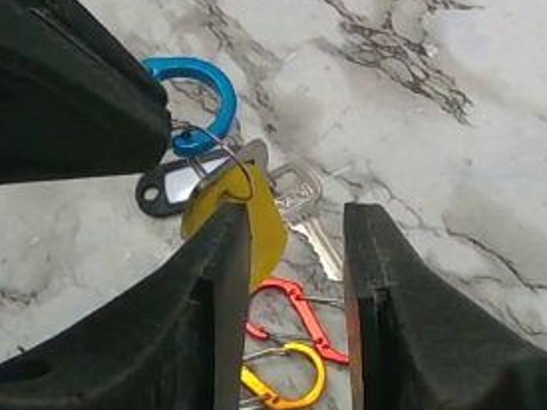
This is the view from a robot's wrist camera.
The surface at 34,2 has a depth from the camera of 11.5 cm.
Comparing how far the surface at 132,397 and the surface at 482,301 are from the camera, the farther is the surface at 482,301.
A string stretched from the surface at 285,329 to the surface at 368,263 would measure 17.5 cm.
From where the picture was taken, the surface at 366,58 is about 32.1 cm away.
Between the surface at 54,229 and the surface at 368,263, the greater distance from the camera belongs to the surface at 54,229.
